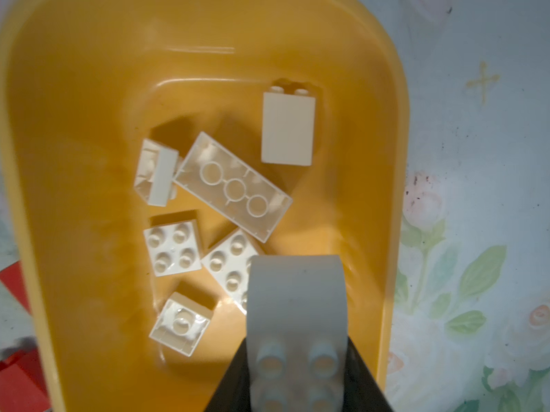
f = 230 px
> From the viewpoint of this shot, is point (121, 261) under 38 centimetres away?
Yes.
